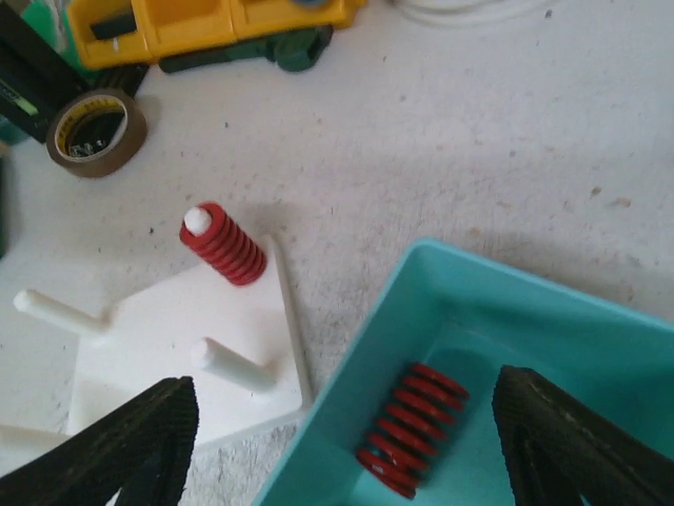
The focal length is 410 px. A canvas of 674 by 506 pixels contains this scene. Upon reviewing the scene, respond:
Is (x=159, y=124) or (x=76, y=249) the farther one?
(x=159, y=124)

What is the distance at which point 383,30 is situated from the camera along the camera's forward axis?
0.376 m

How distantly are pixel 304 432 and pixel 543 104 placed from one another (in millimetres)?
255

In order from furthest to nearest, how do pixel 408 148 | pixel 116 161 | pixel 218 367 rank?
pixel 116 161 → pixel 408 148 → pixel 218 367

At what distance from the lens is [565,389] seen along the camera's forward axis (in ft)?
0.603

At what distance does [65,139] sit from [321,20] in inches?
11.46

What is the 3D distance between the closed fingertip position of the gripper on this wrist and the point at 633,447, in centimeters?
5.6

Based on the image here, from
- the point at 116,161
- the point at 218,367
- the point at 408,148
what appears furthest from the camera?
the point at 116,161

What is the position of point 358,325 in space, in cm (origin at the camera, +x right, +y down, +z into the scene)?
(1.4, 4.3, 23.7)

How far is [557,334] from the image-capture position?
0.162 meters

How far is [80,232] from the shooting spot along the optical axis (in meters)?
0.382

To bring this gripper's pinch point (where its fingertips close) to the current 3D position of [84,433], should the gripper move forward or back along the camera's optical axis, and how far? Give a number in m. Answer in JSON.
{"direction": "back", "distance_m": 0.029}

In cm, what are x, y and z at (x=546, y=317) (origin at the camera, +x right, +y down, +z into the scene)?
(8.2, 2.6, 15.7)

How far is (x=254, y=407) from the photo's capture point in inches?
8.53

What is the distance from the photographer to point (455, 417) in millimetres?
193

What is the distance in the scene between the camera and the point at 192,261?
1.019 feet

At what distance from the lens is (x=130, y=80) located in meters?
0.486

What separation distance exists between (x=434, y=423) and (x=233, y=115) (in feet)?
1.073

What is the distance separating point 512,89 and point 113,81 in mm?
443

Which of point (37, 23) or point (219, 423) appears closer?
point (219, 423)

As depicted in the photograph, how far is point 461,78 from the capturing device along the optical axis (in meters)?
0.310

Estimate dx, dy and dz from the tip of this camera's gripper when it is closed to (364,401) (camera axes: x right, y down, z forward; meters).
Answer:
(0.012, 0.030, 0.077)

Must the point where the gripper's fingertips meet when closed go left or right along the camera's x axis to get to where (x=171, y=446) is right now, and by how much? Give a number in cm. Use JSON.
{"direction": "left", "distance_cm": 3.5}

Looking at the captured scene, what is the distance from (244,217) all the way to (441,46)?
0.214 metres

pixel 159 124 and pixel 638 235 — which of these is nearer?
pixel 638 235

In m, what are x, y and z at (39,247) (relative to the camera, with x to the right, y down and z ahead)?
(-0.287, -0.004, 0.394)

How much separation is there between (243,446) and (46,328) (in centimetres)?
21.7
